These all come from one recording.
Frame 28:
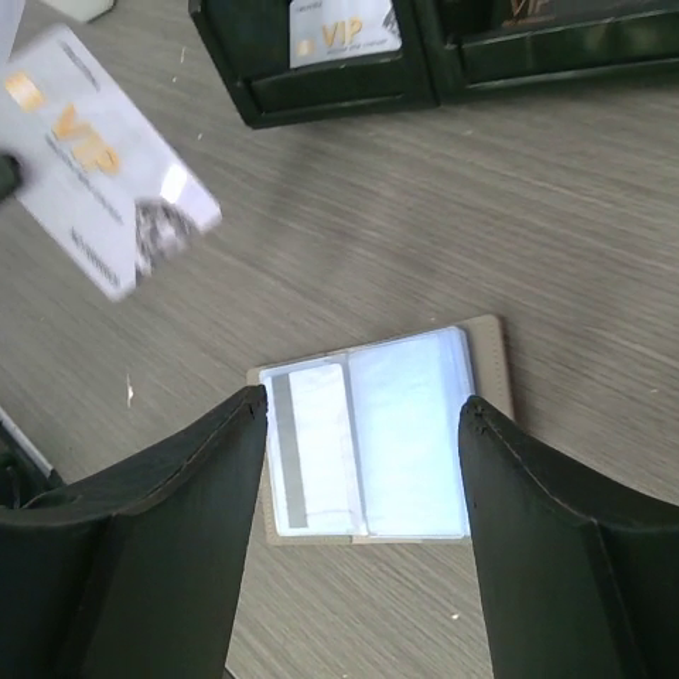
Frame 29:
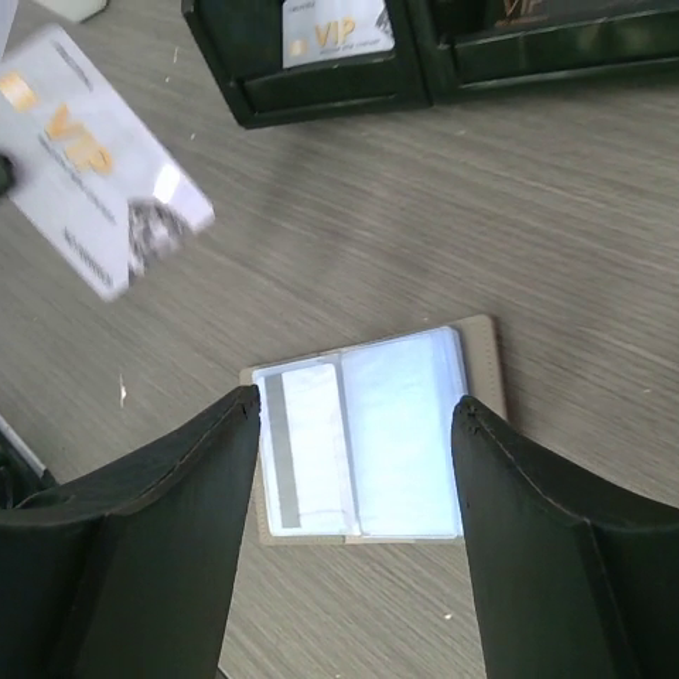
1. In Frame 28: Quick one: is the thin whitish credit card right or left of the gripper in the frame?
left
